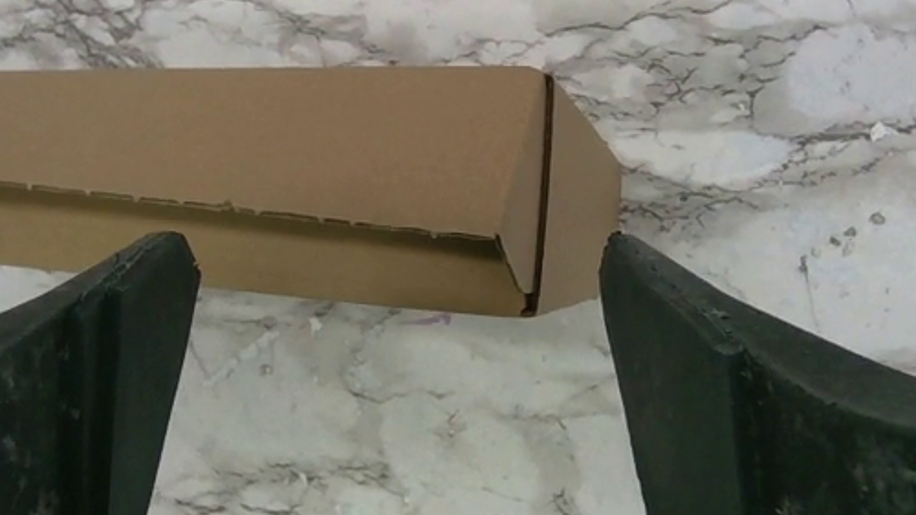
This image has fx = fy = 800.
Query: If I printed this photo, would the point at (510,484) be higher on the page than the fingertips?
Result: No.
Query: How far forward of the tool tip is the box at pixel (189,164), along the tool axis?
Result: Around 5 centimeters forward.
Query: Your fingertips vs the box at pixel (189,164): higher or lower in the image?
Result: The fingertips are lower in the image.
